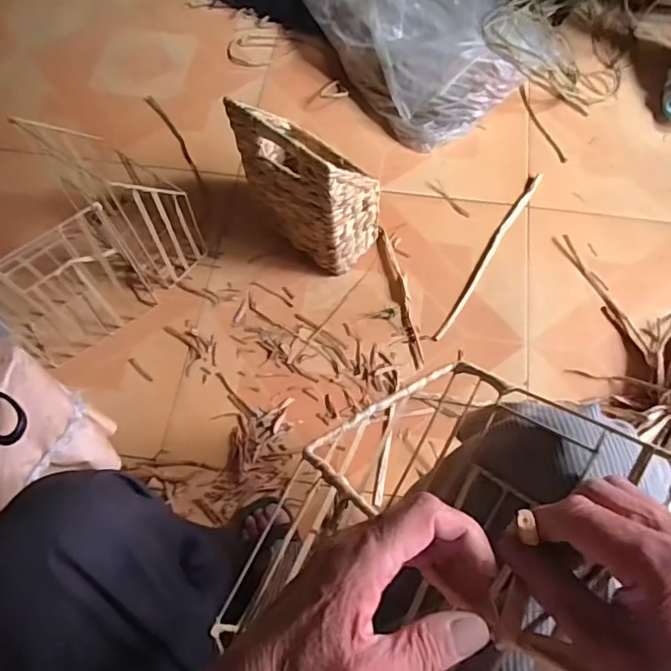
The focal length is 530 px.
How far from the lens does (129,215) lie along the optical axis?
2.679 ft

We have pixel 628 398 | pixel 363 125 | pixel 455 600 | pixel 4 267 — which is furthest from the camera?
pixel 363 125

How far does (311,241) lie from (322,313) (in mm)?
132

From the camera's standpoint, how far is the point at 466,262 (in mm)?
1009

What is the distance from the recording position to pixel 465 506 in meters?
0.425

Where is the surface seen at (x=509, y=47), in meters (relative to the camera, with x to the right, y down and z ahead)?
(0.360, -0.595, 1.107)

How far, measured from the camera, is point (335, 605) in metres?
0.242

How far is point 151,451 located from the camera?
86.2cm

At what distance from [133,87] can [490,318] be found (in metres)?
0.925

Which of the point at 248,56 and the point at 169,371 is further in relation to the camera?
the point at 248,56

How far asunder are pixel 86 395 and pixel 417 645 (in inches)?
31.59

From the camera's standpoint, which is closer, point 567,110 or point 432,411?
point 432,411

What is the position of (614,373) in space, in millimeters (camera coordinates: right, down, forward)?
(478, 65, 909)

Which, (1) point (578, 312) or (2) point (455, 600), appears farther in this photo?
(1) point (578, 312)

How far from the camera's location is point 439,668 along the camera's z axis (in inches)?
9.45

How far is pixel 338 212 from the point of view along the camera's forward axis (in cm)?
82.7

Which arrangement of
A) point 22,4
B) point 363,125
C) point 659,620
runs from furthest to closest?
point 22,4 → point 363,125 → point 659,620

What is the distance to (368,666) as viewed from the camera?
231 millimetres

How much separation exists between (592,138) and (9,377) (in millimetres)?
1160

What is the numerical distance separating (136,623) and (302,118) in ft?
3.370

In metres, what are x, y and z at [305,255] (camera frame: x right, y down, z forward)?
(-0.058, -0.153, 1.010)

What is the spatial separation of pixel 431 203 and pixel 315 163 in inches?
15.31

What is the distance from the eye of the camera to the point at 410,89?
3.545ft
